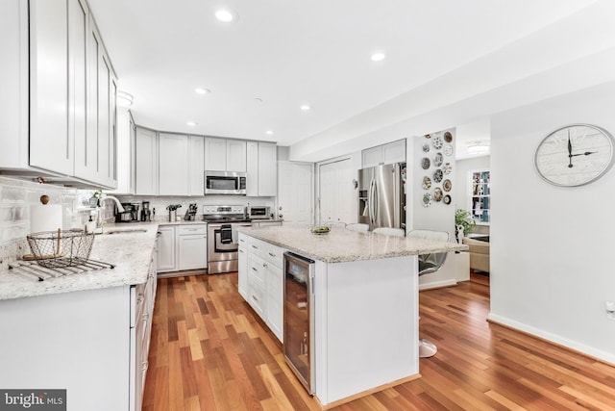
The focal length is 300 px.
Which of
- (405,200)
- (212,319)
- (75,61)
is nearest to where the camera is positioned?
(75,61)

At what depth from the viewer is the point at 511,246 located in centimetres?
297

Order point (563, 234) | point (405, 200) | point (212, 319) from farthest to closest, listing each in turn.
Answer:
point (405, 200), point (212, 319), point (563, 234)

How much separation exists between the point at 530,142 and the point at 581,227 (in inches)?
33.9

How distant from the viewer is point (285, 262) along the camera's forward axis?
2.20 meters

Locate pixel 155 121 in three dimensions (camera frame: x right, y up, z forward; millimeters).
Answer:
(-2219, 1218, 4324)

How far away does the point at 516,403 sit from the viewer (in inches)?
70.9

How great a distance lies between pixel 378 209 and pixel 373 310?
8.67 ft

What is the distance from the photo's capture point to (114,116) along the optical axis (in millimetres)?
2561

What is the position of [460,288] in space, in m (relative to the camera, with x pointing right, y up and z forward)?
(2.17, -1.17, 4.20)

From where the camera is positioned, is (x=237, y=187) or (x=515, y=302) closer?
(x=515, y=302)

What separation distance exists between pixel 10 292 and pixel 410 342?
215 centimetres

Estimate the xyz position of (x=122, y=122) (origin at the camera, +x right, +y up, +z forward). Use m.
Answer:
(-2.09, 0.94, 3.36)

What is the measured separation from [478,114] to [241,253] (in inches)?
115

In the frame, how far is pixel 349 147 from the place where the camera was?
4621 mm

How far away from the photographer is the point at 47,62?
1.16 metres

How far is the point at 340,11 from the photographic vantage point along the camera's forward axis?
185 cm

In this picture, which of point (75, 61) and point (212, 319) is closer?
point (75, 61)

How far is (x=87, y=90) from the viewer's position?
1714 mm

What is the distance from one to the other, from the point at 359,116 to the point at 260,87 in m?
1.42

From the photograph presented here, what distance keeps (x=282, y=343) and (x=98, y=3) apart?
259 cm

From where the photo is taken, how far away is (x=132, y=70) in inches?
104

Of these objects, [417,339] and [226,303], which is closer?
[417,339]
